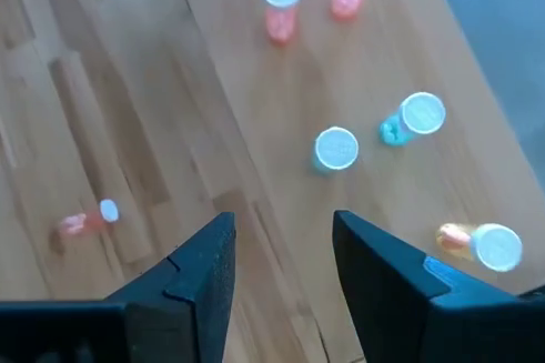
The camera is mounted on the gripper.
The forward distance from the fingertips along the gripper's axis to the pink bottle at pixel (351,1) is 20.6 cm.
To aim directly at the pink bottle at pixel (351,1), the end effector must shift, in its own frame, up.
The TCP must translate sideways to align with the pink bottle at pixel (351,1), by 6.2 cm to the right.
